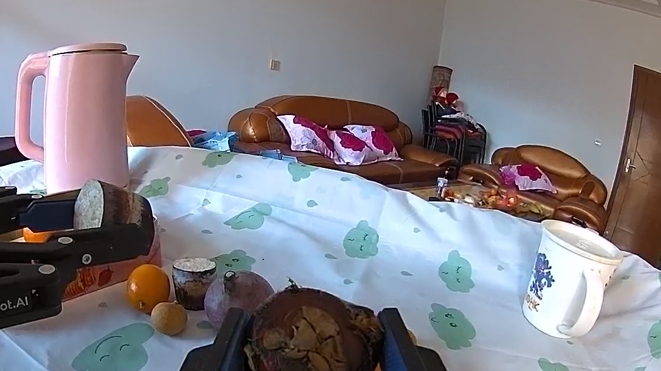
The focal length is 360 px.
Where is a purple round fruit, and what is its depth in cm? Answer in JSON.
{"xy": [241, 298], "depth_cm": 23.4}
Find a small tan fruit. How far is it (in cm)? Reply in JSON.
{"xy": [169, 319], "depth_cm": 23.4}
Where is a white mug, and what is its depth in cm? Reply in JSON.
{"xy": [570, 283], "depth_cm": 26.4}
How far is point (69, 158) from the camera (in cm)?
41.0
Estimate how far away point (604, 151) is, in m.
2.899
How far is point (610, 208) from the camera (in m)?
2.945
